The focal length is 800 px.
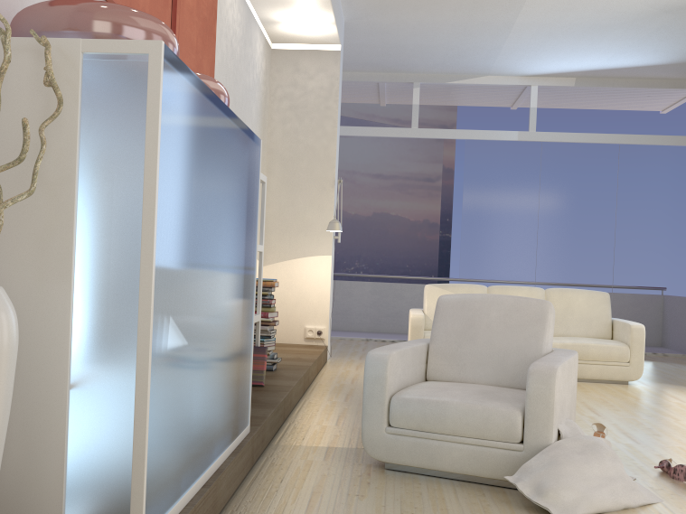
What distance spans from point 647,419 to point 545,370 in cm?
247

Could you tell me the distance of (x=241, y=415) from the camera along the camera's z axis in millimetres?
3579

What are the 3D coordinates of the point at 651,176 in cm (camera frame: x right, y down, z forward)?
(401, -104, 1057)

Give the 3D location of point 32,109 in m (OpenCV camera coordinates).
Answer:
(-0.85, -0.40, 2.17)

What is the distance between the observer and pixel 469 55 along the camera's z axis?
9731mm

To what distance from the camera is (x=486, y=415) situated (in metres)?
3.65

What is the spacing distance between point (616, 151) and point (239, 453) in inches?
337

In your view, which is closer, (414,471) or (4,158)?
(4,158)

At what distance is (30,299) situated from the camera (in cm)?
216

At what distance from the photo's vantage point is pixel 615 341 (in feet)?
25.3

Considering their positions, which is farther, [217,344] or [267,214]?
[267,214]

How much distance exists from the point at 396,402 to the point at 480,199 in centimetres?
719

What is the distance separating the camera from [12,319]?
1.94m

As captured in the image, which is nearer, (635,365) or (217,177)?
(217,177)

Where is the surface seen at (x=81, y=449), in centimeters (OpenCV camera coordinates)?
(-71, 53, 216)

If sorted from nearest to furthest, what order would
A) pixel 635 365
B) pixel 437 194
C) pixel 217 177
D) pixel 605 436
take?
pixel 217 177
pixel 605 436
pixel 635 365
pixel 437 194

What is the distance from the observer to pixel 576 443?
11.7 feet

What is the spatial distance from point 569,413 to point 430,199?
13.8 m

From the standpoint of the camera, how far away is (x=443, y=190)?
18390 millimetres

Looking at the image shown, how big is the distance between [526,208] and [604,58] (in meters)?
2.11

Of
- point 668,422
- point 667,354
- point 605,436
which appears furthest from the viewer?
point 667,354

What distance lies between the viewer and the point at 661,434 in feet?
16.8

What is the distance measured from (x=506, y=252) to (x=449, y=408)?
23.6ft
